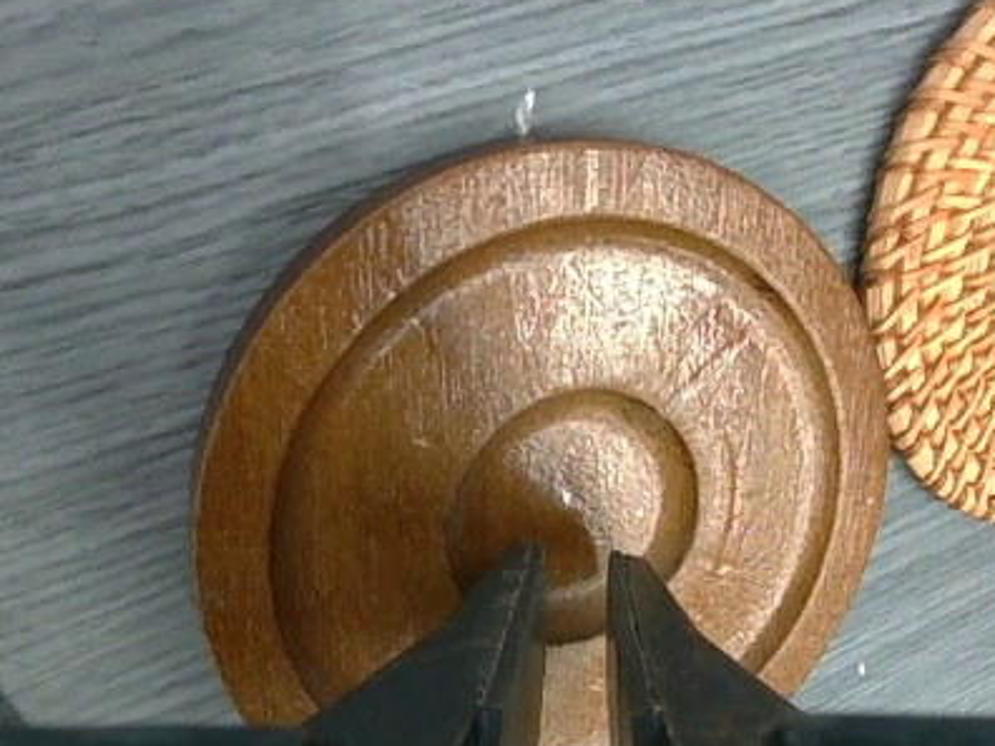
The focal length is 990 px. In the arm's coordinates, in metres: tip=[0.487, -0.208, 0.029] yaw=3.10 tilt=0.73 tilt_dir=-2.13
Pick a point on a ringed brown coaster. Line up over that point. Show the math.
Ringed brown coaster: pixel (591, 350)
Where the gripper would land: (568, 565)
Error right in the image: about 0.001 m
Error up in the image: about 0.034 m
Image right, in the arm's axes = (cos(yaw), sin(yaw)) = (cos(3.10), sin(3.10)) = (-0.999, 0.042)
Image up, in the arm's axes = (-sin(yaw), cos(yaw)) = (-0.042, -0.999)
Move = error right * image right + error up * image up = 0.001 * (-0.999, 0.042) + 0.034 * (-0.042, -0.999) = (-0.002, -0.034) m
New position = tip + move = (0.487, -0.208) + (-0.002, -0.034) = (0.485, -0.242) m
Length of the move = sqrt((-0.002)^2 + (-0.034)^2) = 0.034 m
Lined up already (within 0.02 m)? 0.034 >= 0.02, so no
